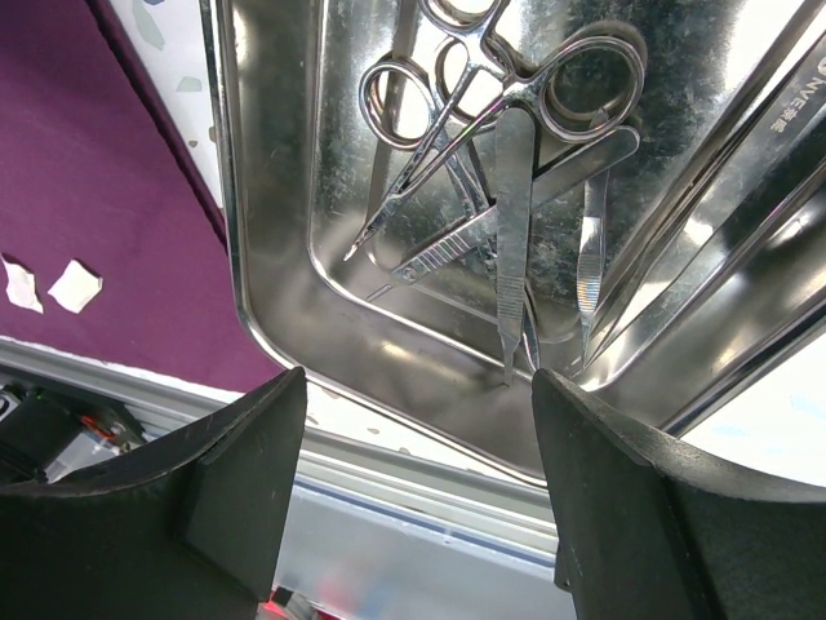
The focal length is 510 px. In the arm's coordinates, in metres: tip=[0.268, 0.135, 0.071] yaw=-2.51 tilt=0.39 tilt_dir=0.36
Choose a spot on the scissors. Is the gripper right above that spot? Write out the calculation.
Scissors: at (532, 91)
Spot straight below the gripper: (478, 261)
Offset right in the image ≈ 0.012 m
Offset up in the image ≈ 0.066 m
Image right, in the arm's axes = (cos(yaw), sin(yaw)) = (cos(-2.51), sin(-2.51)) = (-0.807, -0.590)
Image up, in the arm's axes = (-sin(yaw), cos(yaw)) = (0.590, -0.807)
Move = offset right × image right + offset up × image up = 0.012 × (-0.807, -0.590) + 0.066 × (0.590, -0.807) = (0.029, -0.060) m
Target = tip + move = (0.268, 0.135) + (0.029, -0.060) = (0.297, 0.075) m
Length of the move = √(0.029² + (-0.060)²) = 0.067 m
Lined up (within 0.02 m)? 0.067 ≥ 0.02, so no
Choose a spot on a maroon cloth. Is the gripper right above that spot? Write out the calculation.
Maroon cloth: at (96, 193)
Spot straight below the gripper: (478, 261)
Offset right in the image ≈ -0.201 m
Offset up in the image ≈ -0.014 m (as if seen from straight overhead; perspective puts the point's pixel above the landing spot)
Image right, in the arm's axes = (cos(yaw), sin(yaw)) = (cos(-2.51), sin(-2.51)) = (-0.807, -0.590)
Image up, in the arm's axes = (-sin(yaw), cos(yaw)) = (0.590, -0.807)
Move = offset right × image right + offset up × image up = -0.201 × (-0.807, -0.590) + (-0.014) × (0.590, -0.807) = (0.154, 0.130) m
Target = tip + move = (0.268, 0.135) + (0.154, 0.130) = (0.422, 0.265) m
Length of the move = √(0.154² + 0.130²) = 0.202 m
Lined up (within 0.02 m)? 0.202 ≥ 0.02, so no
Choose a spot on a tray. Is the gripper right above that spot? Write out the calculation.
Tray: at (414, 354)
Spot straight below the gripper: (478, 261)
Offset right in the image ≈ -0.026 m
Offset up in the image ≈ -0.061 m
Image right, in the arm's axes = (cos(yaw), sin(yaw)) = (cos(-2.51), sin(-2.51)) = (-0.807, -0.590)
Image up, in the arm's axes = (-sin(yaw), cos(yaw)) = (0.590, -0.807)
Move = offset right × image right + offset up × image up = -0.026 × (-0.807, -0.590) + (-0.061) × (0.590, -0.807) = (-0.015, 0.065) m
Target = tip + move = (0.268, 0.135) + (-0.015, 0.065) = (0.253, 0.200) m
Length of the move = √((-0.015)² + 0.065²) = 0.067 m
Lined up (within 0.02 m)? 0.067 ≥ 0.02, so no
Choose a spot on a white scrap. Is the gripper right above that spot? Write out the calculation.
White scrap: at (75, 287)
Spot straight below the gripper: (478, 261)
Offset right in the image ≈ -0.276 m
Offset up in the image ≈ -0.103 m
Image right, in the arm's axes = (cos(yaw), sin(yaw)) = (cos(-2.51), sin(-2.51)) = (-0.807, -0.590)
Image up, in the arm's axes = (-sin(yaw), cos(yaw)) = (0.590, -0.807)
Move = offset right × image right + offset up × image up = -0.276 × (-0.807, -0.590) + (-0.103) × (0.590, -0.807) = (0.162, 0.246) m
Target = tip + move = (0.268, 0.135) + (0.162, 0.246) = (0.430, 0.381) m
Length of the move = √(0.162² + 0.246²) = 0.295 m
Lined up (within 0.02 m)? 0.295 ≥ 0.02, so no
